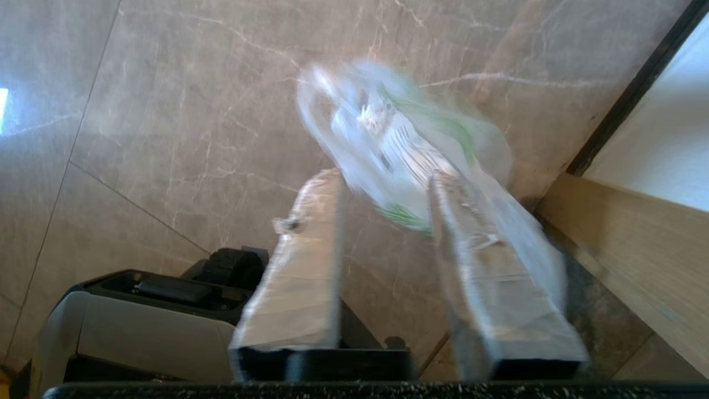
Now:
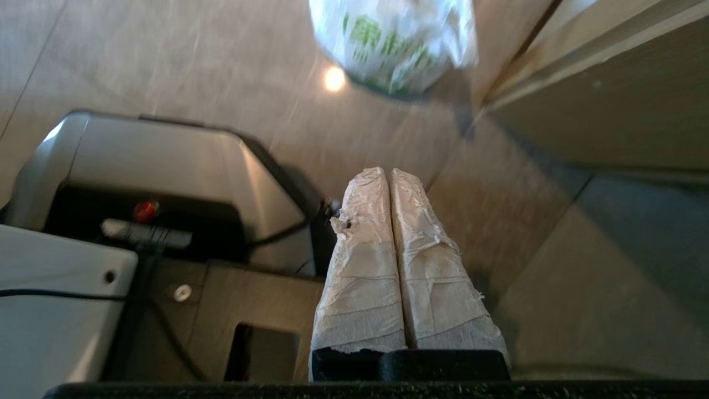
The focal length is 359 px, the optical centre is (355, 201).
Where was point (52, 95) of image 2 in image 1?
[81, 204]
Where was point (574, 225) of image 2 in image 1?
[659, 354]
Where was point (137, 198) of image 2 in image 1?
[142, 377]
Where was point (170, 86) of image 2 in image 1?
[187, 195]
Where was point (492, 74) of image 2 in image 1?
[547, 175]
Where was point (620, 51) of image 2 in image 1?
out of view
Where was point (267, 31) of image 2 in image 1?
[281, 135]
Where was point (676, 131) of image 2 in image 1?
out of view
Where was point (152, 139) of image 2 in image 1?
[151, 320]
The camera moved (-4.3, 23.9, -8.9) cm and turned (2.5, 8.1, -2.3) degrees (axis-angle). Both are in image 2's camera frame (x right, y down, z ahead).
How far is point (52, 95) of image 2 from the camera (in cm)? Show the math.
Match in image 1: (81, 204)
Lens distortion: small
With the camera's turn undone = (81, 204) rotated by (-2.5, -8.1, 2.3) degrees = (-10, 208)
Disparity in y = 208 - 95 = 113 px
Pixels from centre = 208 - 201 = 7 px
Depth = (focal length × move down - pixels from centre × move ahead) / disparity = (359 × 23.9 - 7 × (-8.9)) / 113 = (8580.1 - (-62.3)) / 113 = 8642.4 / 113 = 76.5 cm
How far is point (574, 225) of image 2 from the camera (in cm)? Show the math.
Match in image 1: (659, 354)
Lens distortion: small
With the camera's turn undone = (659, 354) rotated by (-2.5, -8.1, 2.3) degrees = (579, 367)
Disparity in y = 367 - 225 = 142 px
Pixels from centre = 367 - 201 = 166 px
Depth = (focal length × move down - pixels from centre × move ahead) / disparity = (359 × 23.9 - 166 × (-8.9)) / 142 = (8580.1 - (-1477.4)) / 142 = 10057.5 / 142 = 70.8 cm
